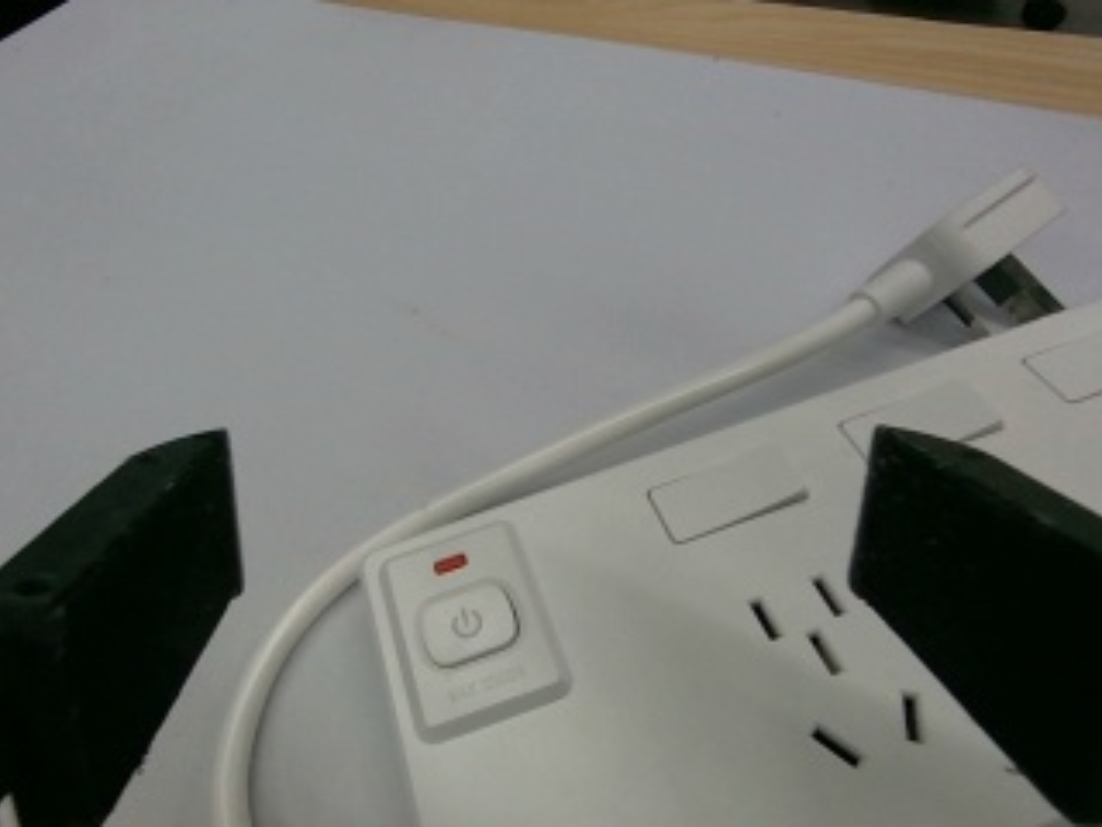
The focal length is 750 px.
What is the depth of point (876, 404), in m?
0.16
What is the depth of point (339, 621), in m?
0.18
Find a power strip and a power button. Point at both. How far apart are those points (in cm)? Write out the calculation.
Power strip: pixel (652, 677), depth ≈ 13.3 cm
Power button: pixel (470, 618), depth ≈ 14.4 cm
Difference in the image plane ≈ 3.3 cm
Depth difference = 14.4 − 13.3 = 1.1 cm
Straight-line distance = √(difference in the image plane² + depth difference²) = √(3.3² + 1.1²) = 3.5 cm
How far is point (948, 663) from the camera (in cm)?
8.3
